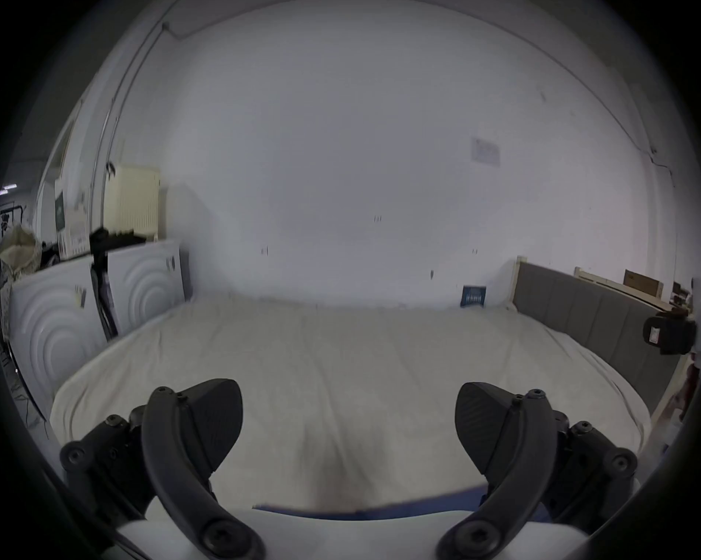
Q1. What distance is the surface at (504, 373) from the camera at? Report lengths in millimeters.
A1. 502mm

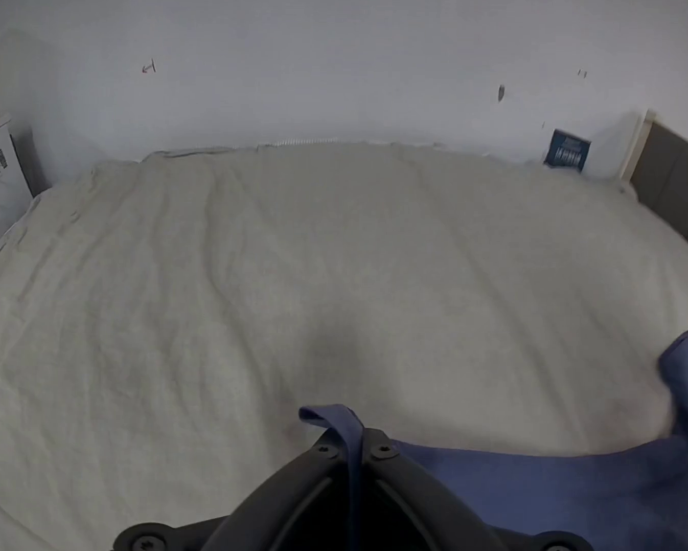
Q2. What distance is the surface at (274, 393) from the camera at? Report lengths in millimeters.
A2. 208mm

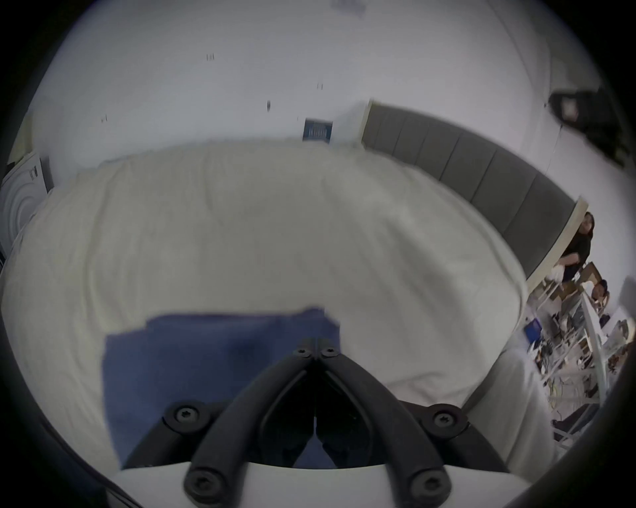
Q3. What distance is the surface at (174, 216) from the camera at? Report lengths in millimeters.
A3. 254mm

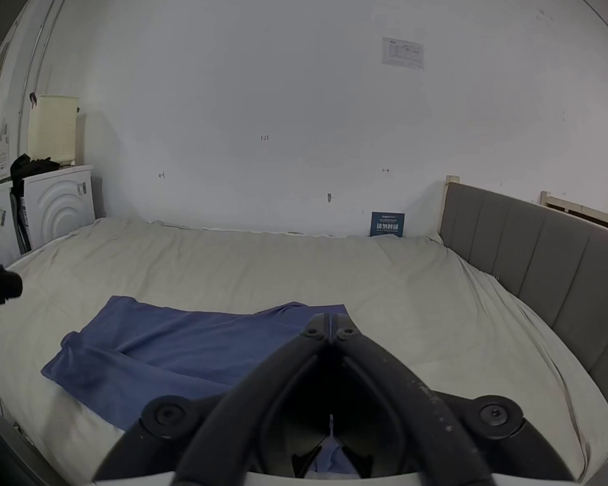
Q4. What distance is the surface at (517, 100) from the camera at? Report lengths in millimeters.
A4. 800mm

